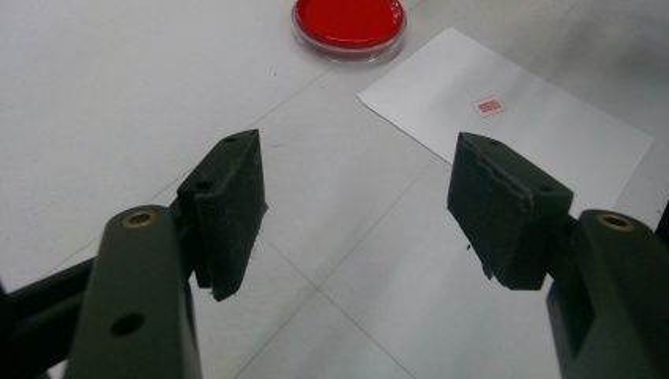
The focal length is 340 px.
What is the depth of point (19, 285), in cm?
14.7
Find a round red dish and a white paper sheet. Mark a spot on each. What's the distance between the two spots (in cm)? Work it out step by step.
Round red dish: at (349, 19), depth ≈ 23.4 cm
White paper sheet: at (505, 101), depth ≈ 21.8 cm
Difference in the image plane ≈ 11.6 cm
Depth difference = 23.4 - 21.8 = 1.6 cm
Total distance = √(difference in the image plane² + depth difference²) = √(11.6² + 1.6²) = 11.7 cm
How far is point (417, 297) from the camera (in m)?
0.15
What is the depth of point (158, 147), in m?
0.19
